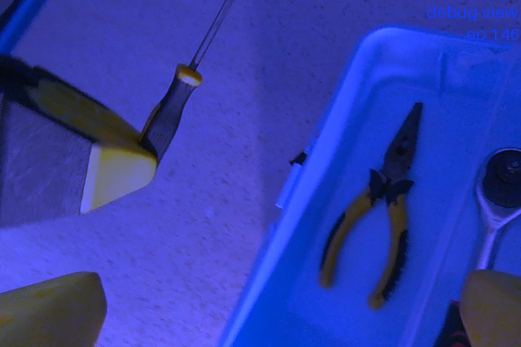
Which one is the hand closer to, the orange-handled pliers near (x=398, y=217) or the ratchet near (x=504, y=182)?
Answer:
ratchet
